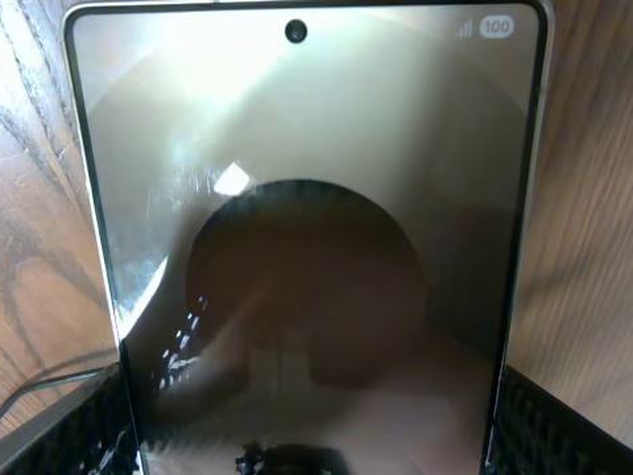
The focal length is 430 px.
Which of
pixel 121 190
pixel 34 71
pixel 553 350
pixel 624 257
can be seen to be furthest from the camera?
pixel 553 350

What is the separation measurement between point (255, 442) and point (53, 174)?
0.166 m

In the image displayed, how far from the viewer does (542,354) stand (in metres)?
0.325

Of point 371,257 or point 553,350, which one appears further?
point 553,350

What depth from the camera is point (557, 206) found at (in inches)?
9.39

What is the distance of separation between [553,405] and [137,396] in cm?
8.0

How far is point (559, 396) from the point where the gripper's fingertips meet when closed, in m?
0.361

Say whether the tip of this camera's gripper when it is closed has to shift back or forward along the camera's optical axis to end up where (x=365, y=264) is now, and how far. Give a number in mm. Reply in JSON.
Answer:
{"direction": "back", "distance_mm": 17}

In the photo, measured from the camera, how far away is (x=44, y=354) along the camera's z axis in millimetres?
263

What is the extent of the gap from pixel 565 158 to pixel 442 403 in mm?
185

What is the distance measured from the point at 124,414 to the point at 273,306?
0.122 feet

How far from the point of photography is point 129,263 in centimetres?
7.9

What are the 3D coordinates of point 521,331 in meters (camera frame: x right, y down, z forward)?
(0.147, 0.068, 0.304)

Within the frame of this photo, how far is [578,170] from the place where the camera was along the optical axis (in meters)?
0.225

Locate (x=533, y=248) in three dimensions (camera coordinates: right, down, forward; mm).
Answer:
(131, 7, 256)

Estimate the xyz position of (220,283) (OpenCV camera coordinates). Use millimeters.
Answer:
(-18, 8, 80)

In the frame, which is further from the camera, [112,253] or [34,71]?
[34,71]

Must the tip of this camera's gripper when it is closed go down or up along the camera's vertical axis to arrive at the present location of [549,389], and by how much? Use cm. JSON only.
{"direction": "down", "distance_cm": 9.6}

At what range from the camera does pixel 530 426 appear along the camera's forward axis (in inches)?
2.91

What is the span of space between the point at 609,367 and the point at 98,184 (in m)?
0.409

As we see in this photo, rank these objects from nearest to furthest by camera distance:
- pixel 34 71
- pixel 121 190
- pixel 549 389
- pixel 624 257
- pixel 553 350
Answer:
pixel 121 190 < pixel 34 71 < pixel 624 257 < pixel 553 350 < pixel 549 389

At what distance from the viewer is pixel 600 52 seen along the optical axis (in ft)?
0.615

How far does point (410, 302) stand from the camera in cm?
8.0

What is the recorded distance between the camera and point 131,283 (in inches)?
3.16

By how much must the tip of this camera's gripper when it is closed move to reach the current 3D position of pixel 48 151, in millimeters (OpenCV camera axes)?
(-118, -72, 93)

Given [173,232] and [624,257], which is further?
[624,257]
